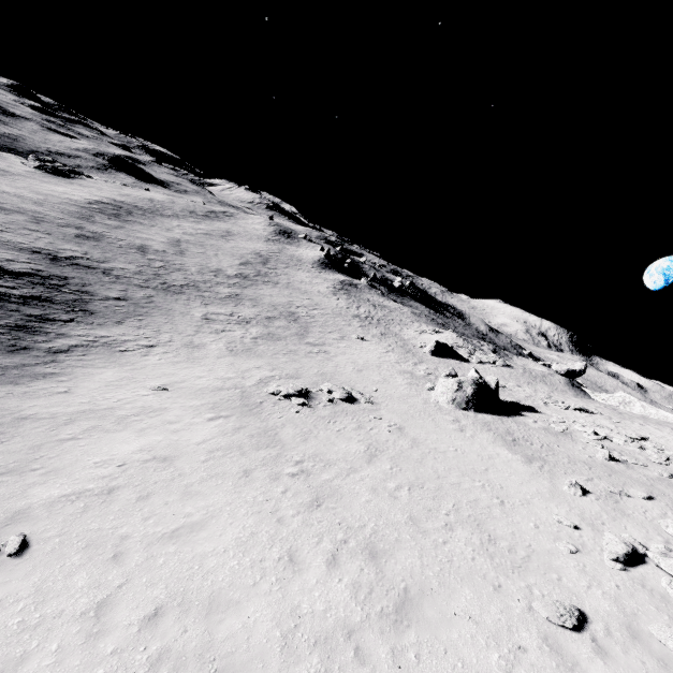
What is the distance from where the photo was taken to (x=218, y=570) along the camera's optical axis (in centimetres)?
845

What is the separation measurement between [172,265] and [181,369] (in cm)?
3471

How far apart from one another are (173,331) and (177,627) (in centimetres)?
2680

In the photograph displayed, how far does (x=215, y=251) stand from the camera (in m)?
71.5

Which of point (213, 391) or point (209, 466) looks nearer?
point (209, 466)

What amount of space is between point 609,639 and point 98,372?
922 inches

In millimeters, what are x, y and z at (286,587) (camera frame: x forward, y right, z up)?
(8174, -1194, -5984)

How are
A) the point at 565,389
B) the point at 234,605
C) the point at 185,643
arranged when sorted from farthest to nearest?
1. the point at 565,389
2. the point at 234,605
3. the point at 185,643

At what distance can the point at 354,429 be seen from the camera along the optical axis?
18.0m

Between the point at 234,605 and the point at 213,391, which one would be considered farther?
the point at 213,391

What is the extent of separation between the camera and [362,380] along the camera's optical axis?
28316 mm

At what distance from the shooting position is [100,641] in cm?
657

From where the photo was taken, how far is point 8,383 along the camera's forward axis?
15.7m

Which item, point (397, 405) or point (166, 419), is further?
point (397, 405)

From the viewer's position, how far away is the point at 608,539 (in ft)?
36.2

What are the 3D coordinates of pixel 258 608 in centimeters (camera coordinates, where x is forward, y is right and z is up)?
(760, -173, -601)

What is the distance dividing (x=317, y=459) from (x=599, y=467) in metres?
14.1

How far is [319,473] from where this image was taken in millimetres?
13307

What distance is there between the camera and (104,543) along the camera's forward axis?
8.77 m

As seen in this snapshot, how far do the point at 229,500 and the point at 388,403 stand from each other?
14258 mm

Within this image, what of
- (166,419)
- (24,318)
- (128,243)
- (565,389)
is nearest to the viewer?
(166,419)

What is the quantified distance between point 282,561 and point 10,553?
6338 mm

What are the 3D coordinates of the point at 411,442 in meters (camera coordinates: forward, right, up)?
(17.32, 3.80, -5.37)
